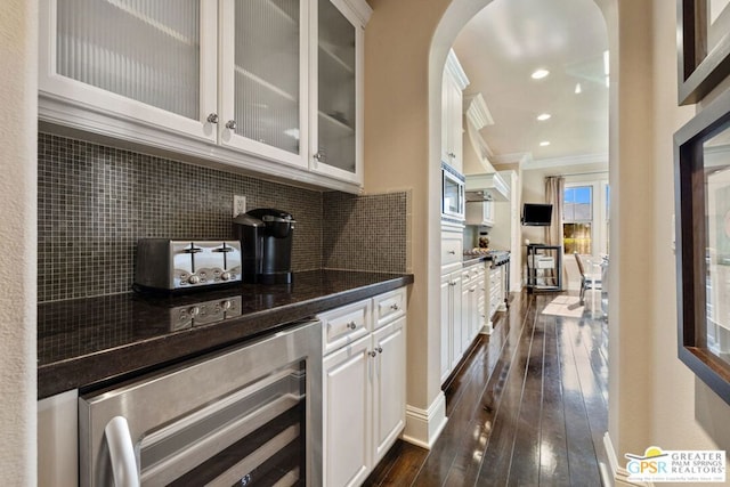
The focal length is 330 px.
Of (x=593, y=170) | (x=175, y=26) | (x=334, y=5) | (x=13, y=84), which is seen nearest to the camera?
(x=13, y=84)

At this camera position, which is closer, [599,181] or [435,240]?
[435,240]

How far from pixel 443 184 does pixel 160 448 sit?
1.98m

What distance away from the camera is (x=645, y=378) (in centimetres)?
132

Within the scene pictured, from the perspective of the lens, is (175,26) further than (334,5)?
No

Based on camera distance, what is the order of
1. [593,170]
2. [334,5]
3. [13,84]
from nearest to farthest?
[13,84] < [334,5] < [593,170]

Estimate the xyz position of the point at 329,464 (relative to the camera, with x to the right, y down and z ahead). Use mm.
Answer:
(-125, 770, 1139)

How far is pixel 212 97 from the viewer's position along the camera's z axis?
3.73 ft

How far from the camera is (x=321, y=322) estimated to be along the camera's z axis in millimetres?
1091

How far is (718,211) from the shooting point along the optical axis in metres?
0.77

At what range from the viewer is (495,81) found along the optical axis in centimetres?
373

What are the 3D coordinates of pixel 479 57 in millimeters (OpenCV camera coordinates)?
(1129, -1831, 3225)

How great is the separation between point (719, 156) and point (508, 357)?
2669mm

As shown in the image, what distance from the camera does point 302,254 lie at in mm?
1946

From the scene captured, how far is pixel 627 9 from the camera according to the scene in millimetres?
1338

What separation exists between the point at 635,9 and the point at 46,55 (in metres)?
2.00

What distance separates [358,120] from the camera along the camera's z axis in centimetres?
188

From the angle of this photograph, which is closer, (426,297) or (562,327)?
(426,297)

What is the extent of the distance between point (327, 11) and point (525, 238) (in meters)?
7.42

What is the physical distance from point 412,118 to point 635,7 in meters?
1.00

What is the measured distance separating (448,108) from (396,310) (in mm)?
1803

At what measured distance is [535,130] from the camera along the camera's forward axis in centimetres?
541

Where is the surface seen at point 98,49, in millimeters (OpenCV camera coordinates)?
(-722, -525, 887)
